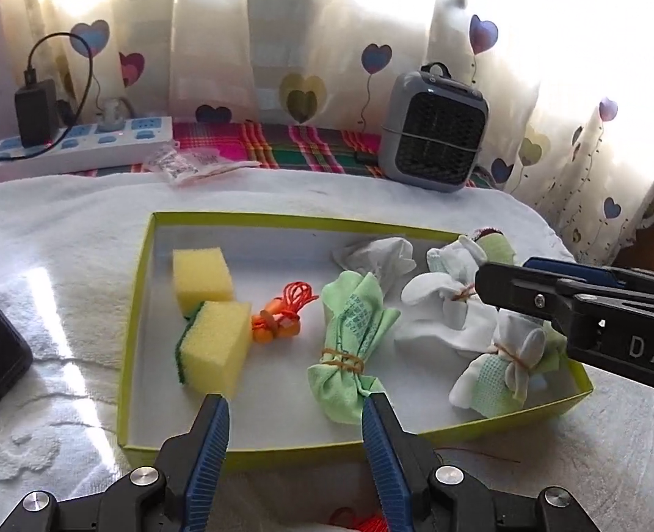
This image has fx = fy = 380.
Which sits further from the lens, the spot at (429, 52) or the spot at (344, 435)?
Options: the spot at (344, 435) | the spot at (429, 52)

the spot at (429, 52)

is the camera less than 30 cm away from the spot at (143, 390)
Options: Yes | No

Yes

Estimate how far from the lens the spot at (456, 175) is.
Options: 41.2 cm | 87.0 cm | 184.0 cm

41.2 cm

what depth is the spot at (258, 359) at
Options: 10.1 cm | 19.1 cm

19.1 cm

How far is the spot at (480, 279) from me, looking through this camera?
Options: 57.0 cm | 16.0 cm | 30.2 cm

16.0 cm

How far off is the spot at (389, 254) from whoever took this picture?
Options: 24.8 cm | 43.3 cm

24.8 cm

